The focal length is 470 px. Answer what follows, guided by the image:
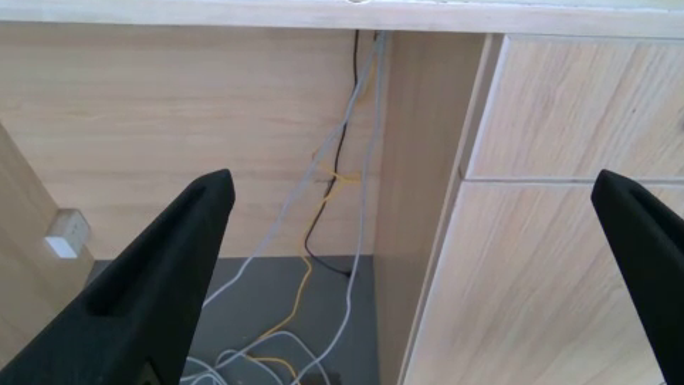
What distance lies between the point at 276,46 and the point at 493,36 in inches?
25.19

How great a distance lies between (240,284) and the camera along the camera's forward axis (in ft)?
4.21

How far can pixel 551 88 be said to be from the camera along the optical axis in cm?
29.8

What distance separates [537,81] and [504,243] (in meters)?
0.18

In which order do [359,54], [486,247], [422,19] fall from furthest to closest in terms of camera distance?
[359,54]
[486,247]
[422,19]

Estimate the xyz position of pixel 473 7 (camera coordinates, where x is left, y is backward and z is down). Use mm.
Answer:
(-77, -266, -106)

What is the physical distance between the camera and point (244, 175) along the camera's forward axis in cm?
110.0

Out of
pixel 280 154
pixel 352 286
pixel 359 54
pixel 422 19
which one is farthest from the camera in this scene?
pixel 352 286

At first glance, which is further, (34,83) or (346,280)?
(346,280)

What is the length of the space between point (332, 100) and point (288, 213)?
1.197 feet

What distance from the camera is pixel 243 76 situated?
0.91 m

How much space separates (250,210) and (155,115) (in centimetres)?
32.6

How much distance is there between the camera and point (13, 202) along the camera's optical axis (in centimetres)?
102.5

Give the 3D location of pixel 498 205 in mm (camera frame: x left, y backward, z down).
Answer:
(-134, -386, 11)

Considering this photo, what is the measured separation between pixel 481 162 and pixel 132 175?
37.51 inches

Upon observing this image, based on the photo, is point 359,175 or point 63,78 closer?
point 63,78

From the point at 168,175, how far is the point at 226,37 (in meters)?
0.39

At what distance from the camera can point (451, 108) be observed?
1.207ft

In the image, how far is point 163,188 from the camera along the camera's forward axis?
1.14 m

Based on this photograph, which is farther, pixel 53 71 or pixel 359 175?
pixel 359 175

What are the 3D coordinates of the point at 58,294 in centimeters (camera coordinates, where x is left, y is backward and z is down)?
(66.5, -116.1, 24.3)

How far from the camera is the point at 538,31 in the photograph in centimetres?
26.5

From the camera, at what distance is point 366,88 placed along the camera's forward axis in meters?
0.91
